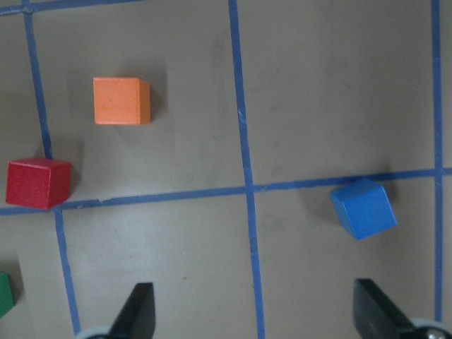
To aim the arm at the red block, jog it 221 millimetres to the left and 22 millimetres up.
